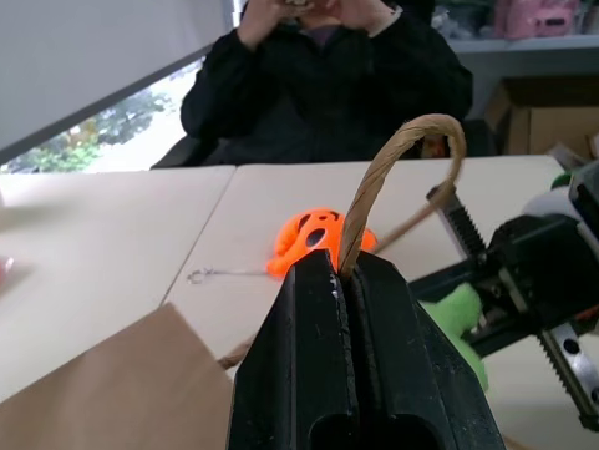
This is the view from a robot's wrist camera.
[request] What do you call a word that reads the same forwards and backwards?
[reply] A word that reads the same in both directions is called a palindrome.
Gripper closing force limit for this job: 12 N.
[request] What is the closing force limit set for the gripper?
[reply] The gripper's closing force limit is 12 N.
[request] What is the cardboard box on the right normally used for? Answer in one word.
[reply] Storage
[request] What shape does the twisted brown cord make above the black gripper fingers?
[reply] A curved loop
[request] Say the depth of the surface at [213, 152]. In inches, please.
[reply] around 40.8 in
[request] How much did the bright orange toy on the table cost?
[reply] Can't tell from the photo.
